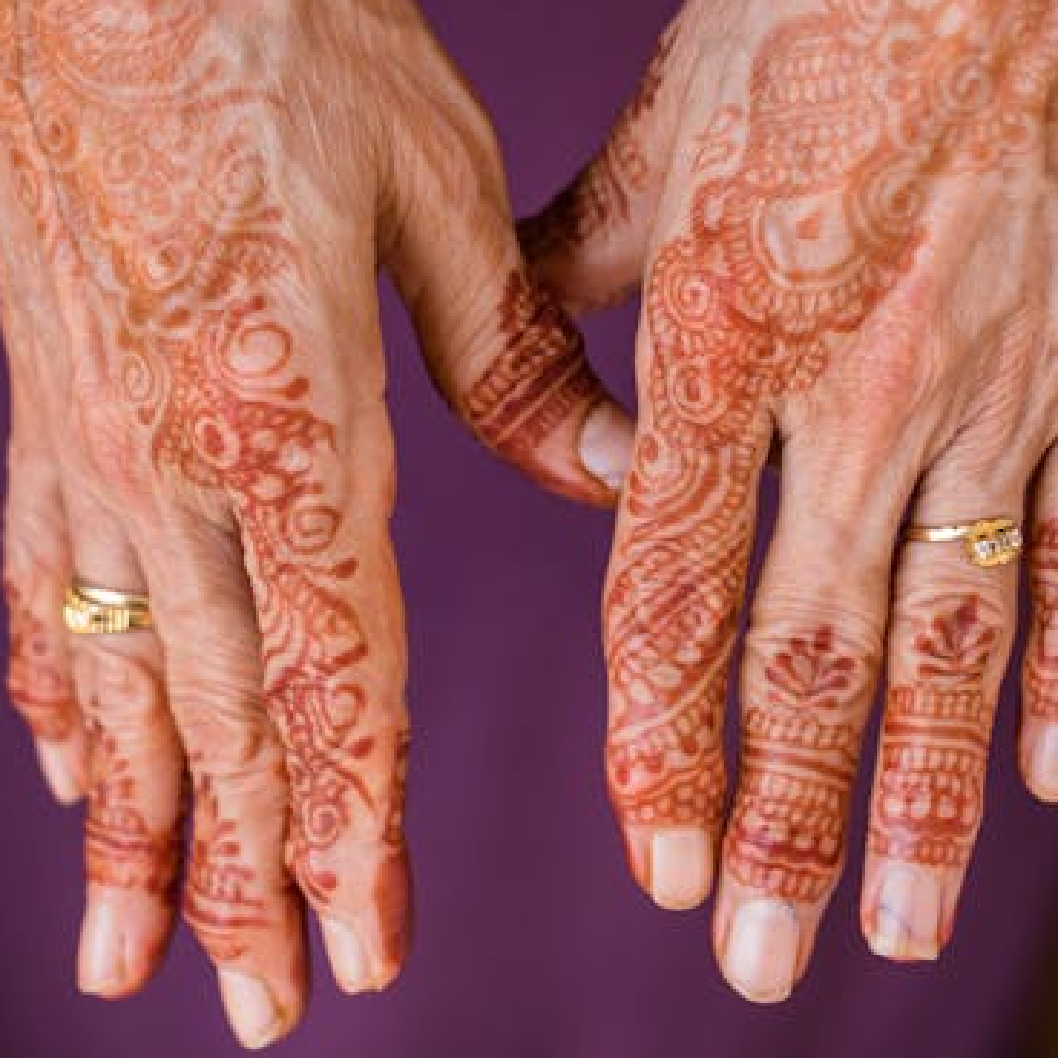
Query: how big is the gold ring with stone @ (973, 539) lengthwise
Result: 2 cm.
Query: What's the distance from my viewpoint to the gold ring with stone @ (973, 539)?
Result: 47 cm.
